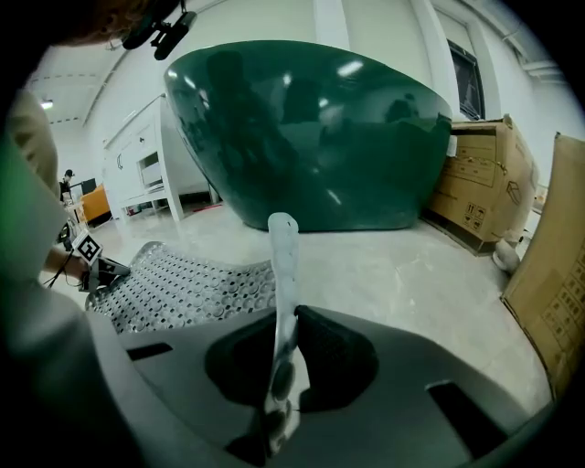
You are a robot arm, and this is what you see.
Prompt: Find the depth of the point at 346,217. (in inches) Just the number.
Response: 17.7

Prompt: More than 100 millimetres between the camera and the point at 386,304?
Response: yes

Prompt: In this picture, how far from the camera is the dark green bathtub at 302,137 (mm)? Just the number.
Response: 284

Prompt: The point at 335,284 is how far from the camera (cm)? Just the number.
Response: 28.6

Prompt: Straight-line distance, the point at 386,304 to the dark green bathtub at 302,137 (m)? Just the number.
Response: 0.409

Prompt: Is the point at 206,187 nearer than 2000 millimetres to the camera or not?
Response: yes

